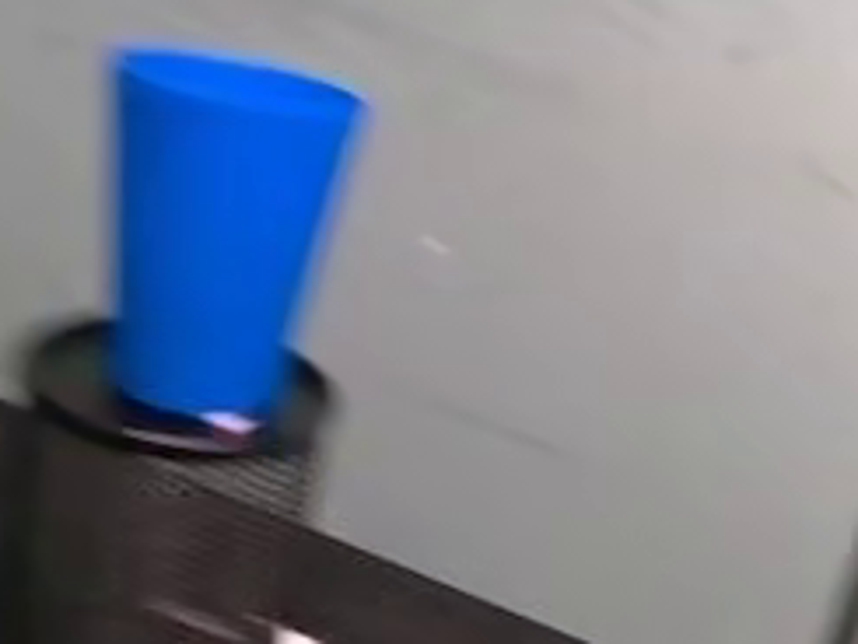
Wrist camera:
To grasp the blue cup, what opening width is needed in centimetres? 4.8
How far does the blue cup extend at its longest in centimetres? 9.5
